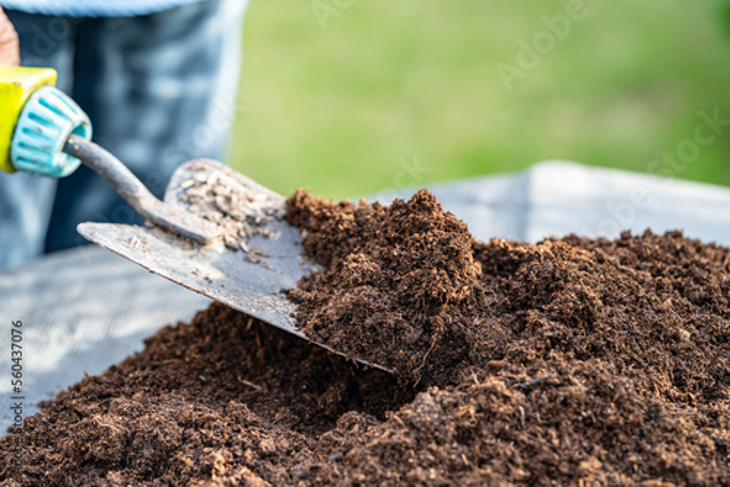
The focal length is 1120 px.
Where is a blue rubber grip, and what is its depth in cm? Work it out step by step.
Position in the image: (47, 133)
Edges: (35, 174), (60, 91)
Span in the image = √((60 - 35)² + (174 - 91)²) = 87 px
True span ≈ 3.5 cm
Depth = focal length × true span / span in the image = 1120 × 3.5 / 87 = 45.1 cm
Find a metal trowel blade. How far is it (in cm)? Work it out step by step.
Position in the image: (219, 260)
Edges: (79, 225), (389, 371)
Span in the image = √((389 - 79)² + (371 - 225)²) = 343 px
True span ≈ 13.6 cm
Depth = focal length × true span / span in the image = 1120 × 13.6 / 343 = 44.4 cm
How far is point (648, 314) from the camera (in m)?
0.42
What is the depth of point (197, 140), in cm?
62.6
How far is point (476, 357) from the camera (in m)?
0.40
